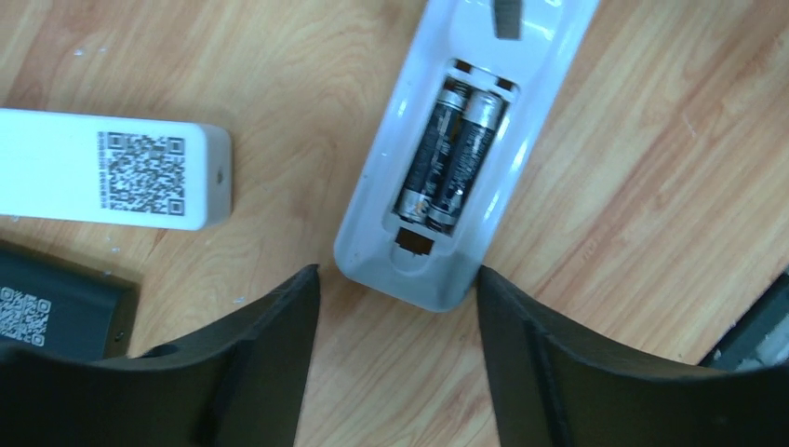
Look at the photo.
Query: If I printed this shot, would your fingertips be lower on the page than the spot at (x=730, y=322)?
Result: No.
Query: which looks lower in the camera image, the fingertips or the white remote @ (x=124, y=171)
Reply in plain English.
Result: The fingertips are lower in the camera image.
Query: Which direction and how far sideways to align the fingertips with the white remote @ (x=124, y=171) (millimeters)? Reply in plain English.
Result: Lining my fingers up with the white remote @ (x=124, y=171) takes a sideways move of 89 millimeters left.
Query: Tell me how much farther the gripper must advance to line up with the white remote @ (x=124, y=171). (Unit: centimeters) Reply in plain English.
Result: For the fingertips to be even with the white remote @ (x=124, y=171), the arm must advance 1.4 centimeters.
